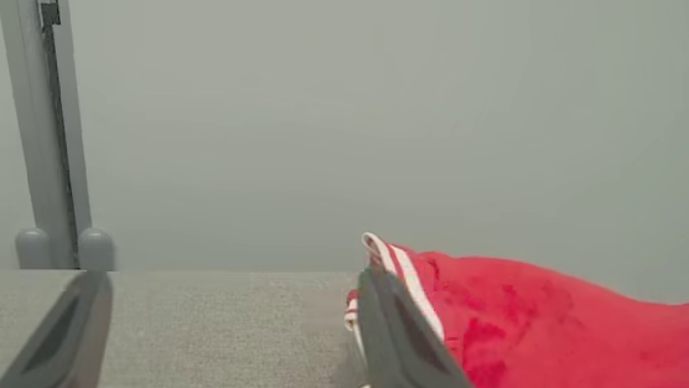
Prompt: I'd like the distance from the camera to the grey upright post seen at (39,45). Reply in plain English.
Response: Looks like 60 cm.

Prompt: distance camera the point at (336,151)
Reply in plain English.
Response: Roughly 69 cm.

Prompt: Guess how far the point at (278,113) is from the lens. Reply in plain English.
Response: That's 66 cm.

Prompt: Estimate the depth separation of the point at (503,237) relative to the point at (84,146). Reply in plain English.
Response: About 13 cm further away.

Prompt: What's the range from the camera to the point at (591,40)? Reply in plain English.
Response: It's roughly 69 cm from the lens.

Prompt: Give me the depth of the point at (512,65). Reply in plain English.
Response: The depth is 68 cm.

